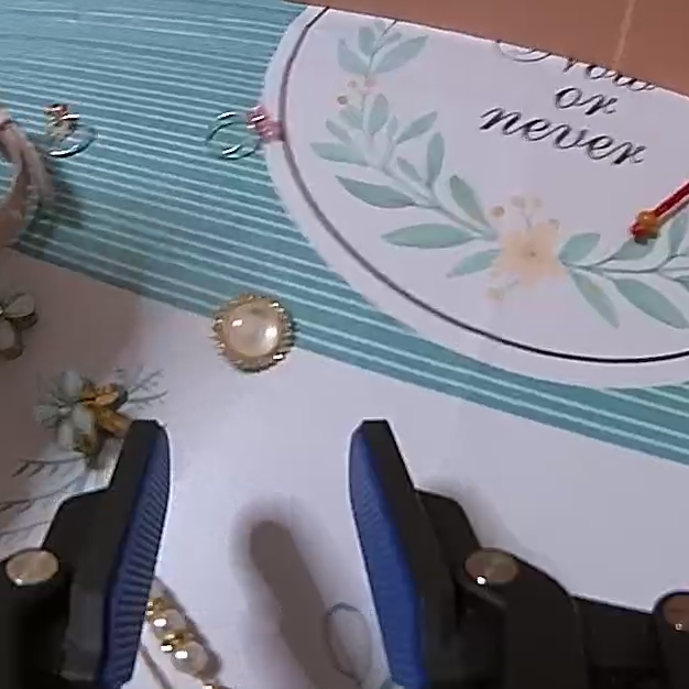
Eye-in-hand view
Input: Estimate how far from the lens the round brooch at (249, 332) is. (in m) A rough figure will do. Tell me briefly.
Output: In camera coordinates, the round brooch at (249, 332) has a depth of 0.17 m.
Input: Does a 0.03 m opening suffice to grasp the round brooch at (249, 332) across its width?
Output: Yes.
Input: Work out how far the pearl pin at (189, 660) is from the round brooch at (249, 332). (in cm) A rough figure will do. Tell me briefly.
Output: Going straight from the pearl pin at (189, 660) to the round brooch at (249, 332) covers 8 cm.
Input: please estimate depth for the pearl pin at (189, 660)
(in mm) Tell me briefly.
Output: The range from the camera to the pearl pin at (189, 660) is 129 mm.
